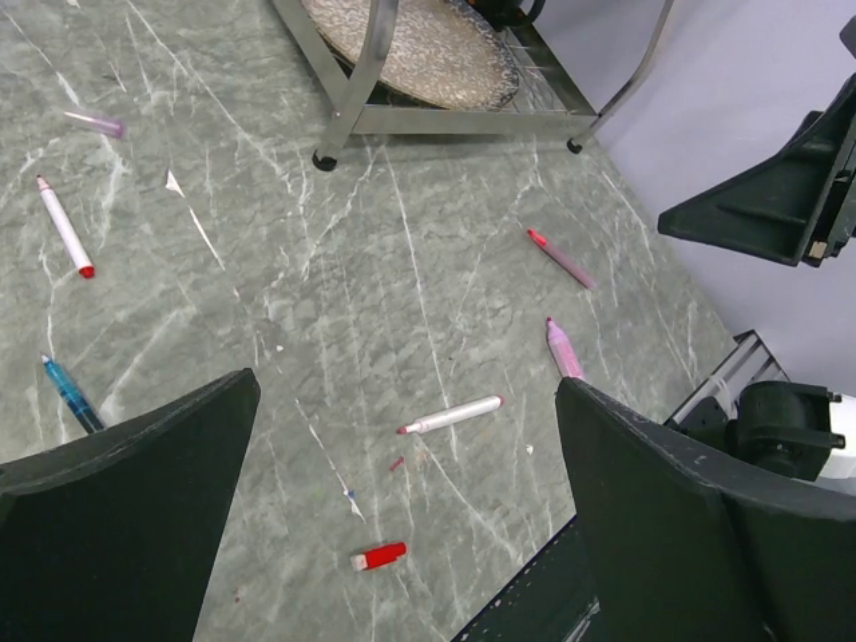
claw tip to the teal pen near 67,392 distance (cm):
28.4
